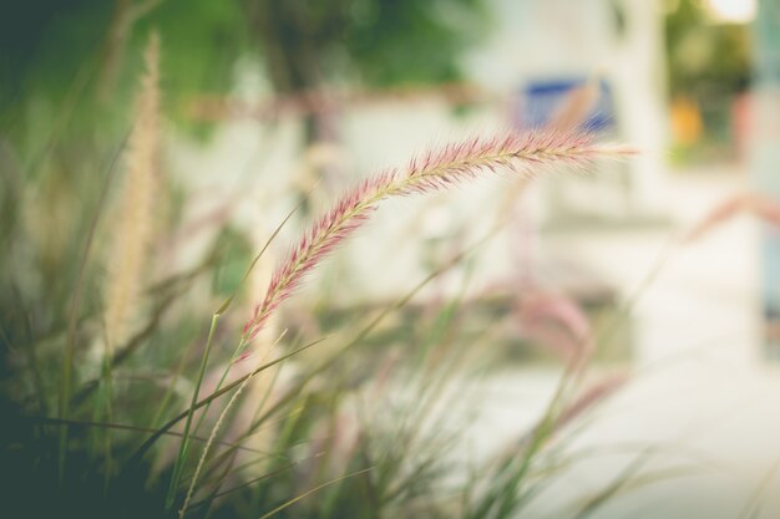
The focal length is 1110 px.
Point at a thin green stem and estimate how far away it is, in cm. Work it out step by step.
Position in the image: (188, 418)
Edge pixels: (168, 510), (216, 314)
Size in the image = √((216 - 168)² + (510 - 314)²) = 202 px
True size ≈ 10.1 cm
Depth = focal length × true size / size in the image = 1110 × 10.1 / 202 = 55.5 cm
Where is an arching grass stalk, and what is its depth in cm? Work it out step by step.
Position in the image: (386, 187)
Edge pixels: (166, 500), (588, 135)
Size in the image = √((588 - 166)² + (500 - 135)²) = 558 px
True size ≈ 26.7 cm
Depth = focal length × true size / size in the image = 1110 × 26.7 / 558 = 53.1 cm
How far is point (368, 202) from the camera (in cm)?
52.4
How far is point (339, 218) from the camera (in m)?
0.529
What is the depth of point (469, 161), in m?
0.534
